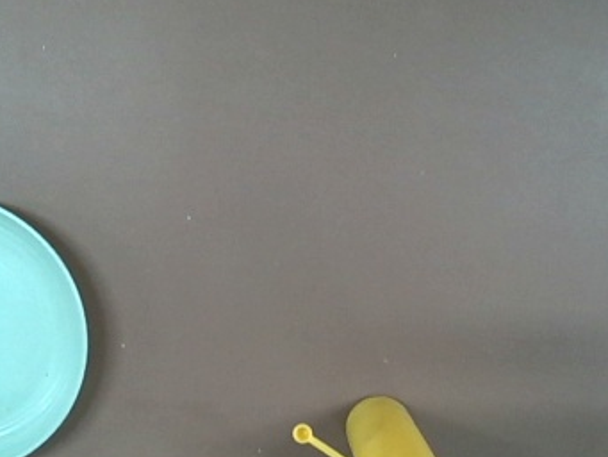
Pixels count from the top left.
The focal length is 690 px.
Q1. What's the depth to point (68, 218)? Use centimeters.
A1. Estimated at 47.6 centimeters.

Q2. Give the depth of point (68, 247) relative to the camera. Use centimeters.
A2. Close to 47.8 centimeters.

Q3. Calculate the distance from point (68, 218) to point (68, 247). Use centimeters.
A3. 2.0 centimeters or so.

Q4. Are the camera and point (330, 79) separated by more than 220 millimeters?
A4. yes

